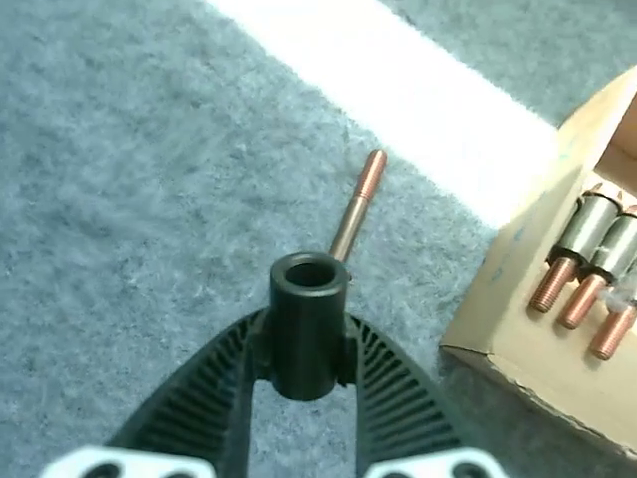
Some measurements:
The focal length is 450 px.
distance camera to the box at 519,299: 17.4 cm
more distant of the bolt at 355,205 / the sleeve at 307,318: the bolt
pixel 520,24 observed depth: 25.7 cm
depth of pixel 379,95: 23.9 cm
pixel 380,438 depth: 8.3 cm
